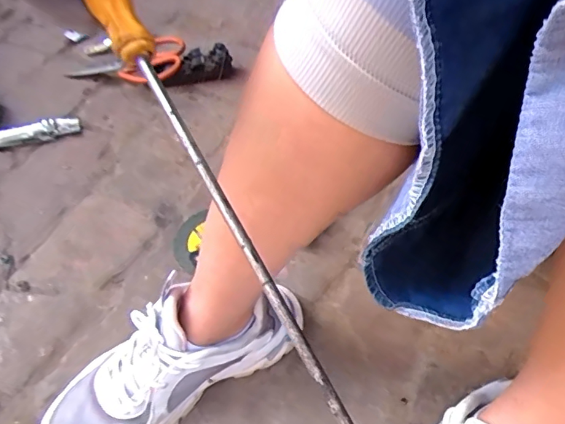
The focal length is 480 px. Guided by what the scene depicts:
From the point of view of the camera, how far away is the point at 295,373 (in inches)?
20.56

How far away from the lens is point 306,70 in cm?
23.5

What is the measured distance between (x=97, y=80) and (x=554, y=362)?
2.512 feet

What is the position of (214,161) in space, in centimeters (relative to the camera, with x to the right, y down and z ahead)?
(-9.7, -7.2, 69.6)

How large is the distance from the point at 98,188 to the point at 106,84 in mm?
226

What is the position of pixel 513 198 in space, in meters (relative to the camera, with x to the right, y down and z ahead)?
(0.083, -0.005, 0.168)

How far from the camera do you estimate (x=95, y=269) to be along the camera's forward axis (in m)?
0.586

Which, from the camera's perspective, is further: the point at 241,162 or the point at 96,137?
the point at 96,137

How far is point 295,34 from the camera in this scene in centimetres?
23.7

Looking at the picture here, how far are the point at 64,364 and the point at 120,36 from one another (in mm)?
417

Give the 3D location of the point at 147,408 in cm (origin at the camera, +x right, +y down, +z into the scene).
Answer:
(-12.2, 17.9, 44.1)

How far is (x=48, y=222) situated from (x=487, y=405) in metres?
0.554

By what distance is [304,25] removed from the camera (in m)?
0.232

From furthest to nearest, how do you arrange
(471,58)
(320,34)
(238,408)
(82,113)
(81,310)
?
1. (82,113)
2. (81,310)
3. (238,408)
4. (320,34)
5. (471,58)

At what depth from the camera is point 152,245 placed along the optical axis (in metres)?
0.609

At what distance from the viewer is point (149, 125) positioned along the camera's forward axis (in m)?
0.744

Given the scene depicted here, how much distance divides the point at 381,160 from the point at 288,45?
0.085 metres

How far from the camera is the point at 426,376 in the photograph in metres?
0.514

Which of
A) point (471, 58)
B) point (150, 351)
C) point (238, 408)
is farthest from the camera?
point (238, 408)

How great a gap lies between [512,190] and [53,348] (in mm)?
520

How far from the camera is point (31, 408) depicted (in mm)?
508

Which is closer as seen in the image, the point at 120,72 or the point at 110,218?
the point at 110,218

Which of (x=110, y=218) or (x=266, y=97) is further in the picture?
(x=110, y=218)
